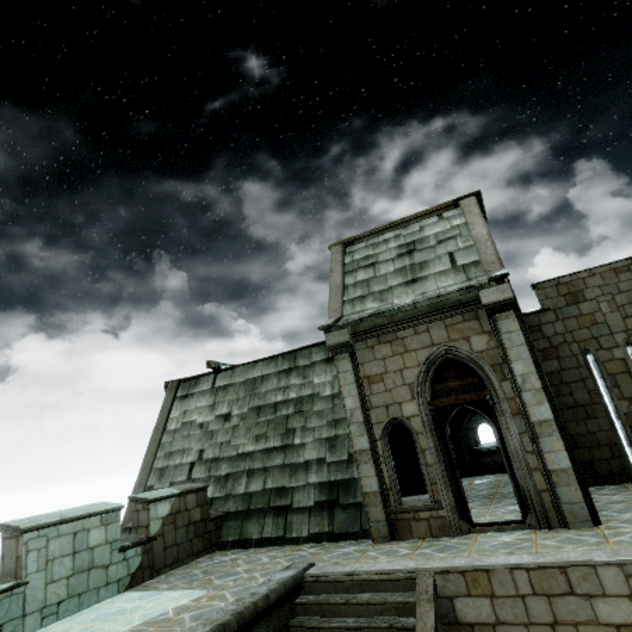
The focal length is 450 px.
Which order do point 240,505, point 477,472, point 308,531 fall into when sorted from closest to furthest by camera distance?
point 308,531 → point 240,505 → point 477,472

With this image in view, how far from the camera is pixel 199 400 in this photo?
17.0m

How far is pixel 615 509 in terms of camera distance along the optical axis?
10273 mm

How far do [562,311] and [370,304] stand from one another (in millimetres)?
6230

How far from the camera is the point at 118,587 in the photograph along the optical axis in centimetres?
947

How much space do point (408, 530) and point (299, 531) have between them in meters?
2.99

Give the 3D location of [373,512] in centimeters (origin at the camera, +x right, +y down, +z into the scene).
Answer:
(121, 434, 1062)

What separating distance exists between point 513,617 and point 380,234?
978cm

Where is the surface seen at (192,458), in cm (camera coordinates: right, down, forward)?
(-421, 475, 1518)

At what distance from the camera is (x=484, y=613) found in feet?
25.1

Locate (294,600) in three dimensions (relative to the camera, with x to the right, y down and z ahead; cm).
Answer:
(-44, 511, 860)

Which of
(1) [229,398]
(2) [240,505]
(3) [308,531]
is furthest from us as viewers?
(1) [229,398]

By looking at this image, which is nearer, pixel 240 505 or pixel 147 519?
pixel 147 519

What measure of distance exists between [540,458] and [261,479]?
291 inches

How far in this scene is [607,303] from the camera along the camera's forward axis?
13.8 meters

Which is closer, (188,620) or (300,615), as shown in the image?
(188,620)

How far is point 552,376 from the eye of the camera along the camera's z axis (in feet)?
46.1

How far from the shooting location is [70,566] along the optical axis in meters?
8.61

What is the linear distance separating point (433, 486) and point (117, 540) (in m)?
6.90

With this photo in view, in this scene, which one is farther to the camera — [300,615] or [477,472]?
[477,472]

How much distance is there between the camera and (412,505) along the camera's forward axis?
1047 cm

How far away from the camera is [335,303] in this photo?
12725 mm

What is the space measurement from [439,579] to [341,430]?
5.66 metres
